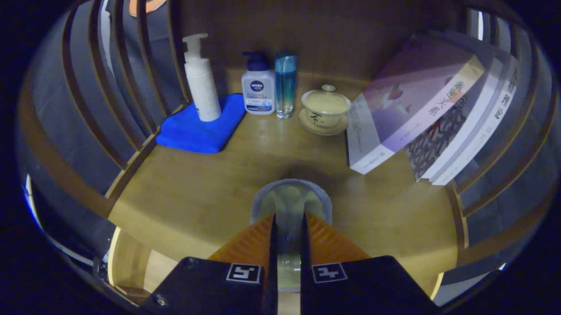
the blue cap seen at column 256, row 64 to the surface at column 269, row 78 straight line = 3.7 cm
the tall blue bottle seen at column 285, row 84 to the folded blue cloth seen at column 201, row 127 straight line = 16.7 cm
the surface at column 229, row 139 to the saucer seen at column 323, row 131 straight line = 16.1 cm
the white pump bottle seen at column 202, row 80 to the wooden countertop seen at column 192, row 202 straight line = 21.9 cm
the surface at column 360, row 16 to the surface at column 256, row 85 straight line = 22.5 cm
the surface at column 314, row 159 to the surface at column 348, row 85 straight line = 17.2 cm
